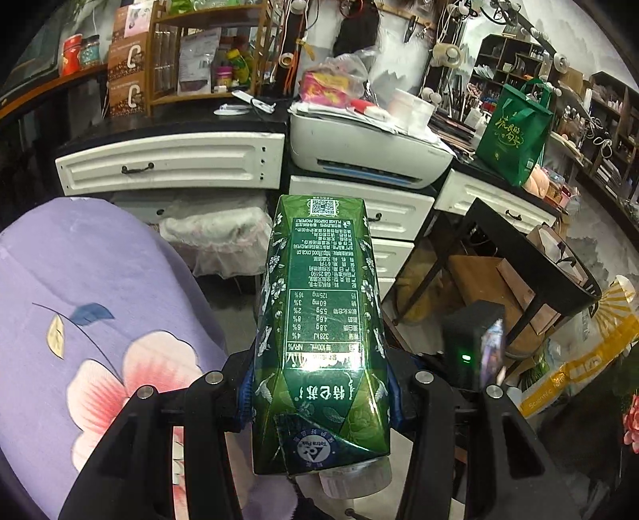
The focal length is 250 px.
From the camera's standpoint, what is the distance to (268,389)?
69 millimetres

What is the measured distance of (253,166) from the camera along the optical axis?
0.539 metres

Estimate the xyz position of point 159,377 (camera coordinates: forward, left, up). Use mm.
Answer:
(136, 115, -78)

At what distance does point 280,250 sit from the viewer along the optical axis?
9.9cm

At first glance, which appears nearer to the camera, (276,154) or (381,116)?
(381,116)

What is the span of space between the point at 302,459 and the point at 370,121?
1.813ft

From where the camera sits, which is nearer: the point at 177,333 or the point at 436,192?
the point at 177,333

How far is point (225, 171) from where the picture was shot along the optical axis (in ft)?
1.768

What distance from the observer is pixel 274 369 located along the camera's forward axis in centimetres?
7.3

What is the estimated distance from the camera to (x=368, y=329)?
8.1cm

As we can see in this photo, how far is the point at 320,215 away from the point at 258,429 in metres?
0.089

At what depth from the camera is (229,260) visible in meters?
0.695

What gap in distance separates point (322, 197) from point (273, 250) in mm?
37

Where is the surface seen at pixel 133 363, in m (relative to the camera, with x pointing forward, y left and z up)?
(0.136, 0.142, -0.072)

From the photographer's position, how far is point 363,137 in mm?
472

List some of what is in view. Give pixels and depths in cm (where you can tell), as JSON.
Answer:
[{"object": "purple flowered tablecloth", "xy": [100, 288]}, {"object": "wooden box", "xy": [499, 280], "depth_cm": 70.4}, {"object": "green drink carton", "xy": [321, 327], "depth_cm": 8.0}]

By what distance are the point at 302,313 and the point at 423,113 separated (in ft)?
1.910

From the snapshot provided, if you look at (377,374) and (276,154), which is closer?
(377,374)
